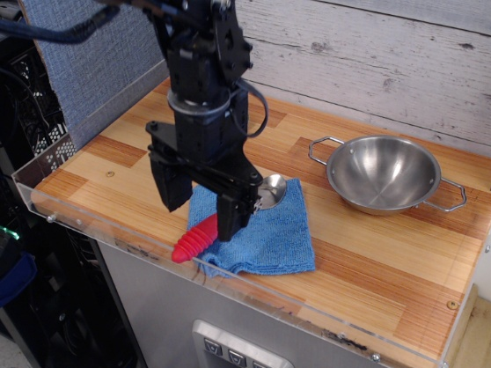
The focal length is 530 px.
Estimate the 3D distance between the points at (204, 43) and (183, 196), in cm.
14.3
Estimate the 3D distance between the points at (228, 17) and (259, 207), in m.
0.130
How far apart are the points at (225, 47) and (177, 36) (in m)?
0.044
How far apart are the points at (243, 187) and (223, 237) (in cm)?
5.1
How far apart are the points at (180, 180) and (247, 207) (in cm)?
7.3
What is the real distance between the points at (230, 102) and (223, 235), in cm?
9.9
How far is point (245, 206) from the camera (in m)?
0.370
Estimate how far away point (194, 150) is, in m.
0.359
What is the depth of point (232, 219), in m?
0.373
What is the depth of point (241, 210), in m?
0.376
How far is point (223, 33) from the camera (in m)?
0.298
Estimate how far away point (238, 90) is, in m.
0.350
